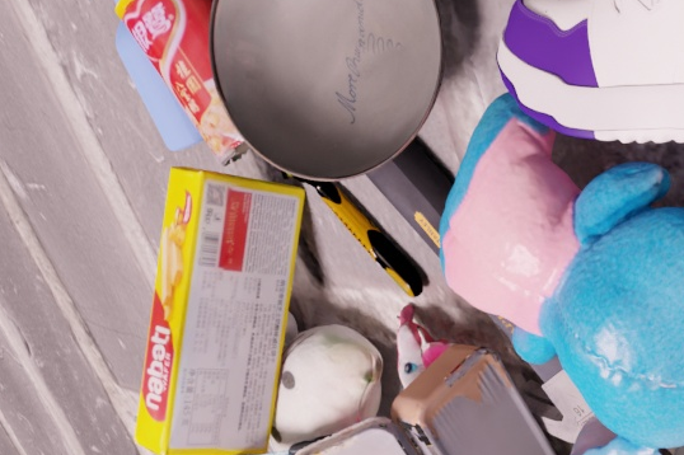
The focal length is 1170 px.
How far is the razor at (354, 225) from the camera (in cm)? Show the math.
Opposite edges: (291, 176), (415, 296)
Physical size across the view ≈ 11.9 cm
Size in the image = √((415 - 291)² + (296 - 176)²) = 173 px
Depth = focal length · physical size / size in the image = 1170 · 11.9 / 173 = 80.5 cm
